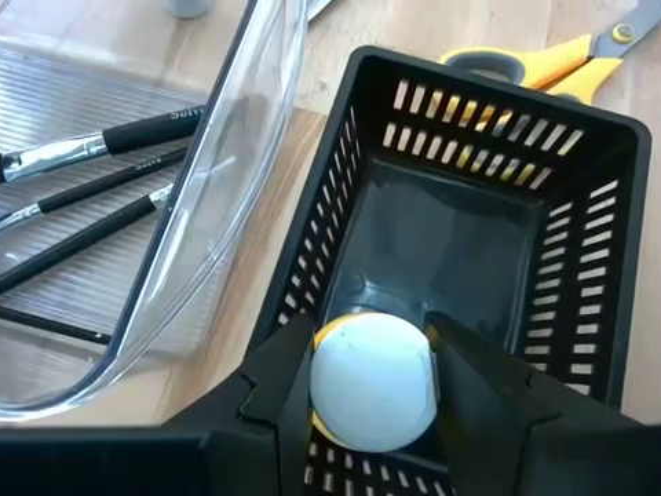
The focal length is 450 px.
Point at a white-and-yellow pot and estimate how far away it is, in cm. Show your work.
Position in the image: (371, 379)
Edge pixels: (373, 312), (373, 452)
Size in pixels = 452 − 312 = 140 px
Physical size ≈ 2.8 cm
Depth = focal length × physical size / size in pixels = 450 × 2.8 / 140 = 9.0 cm
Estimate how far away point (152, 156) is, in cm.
20.7
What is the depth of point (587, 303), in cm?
15.4
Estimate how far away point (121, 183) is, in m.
0.204
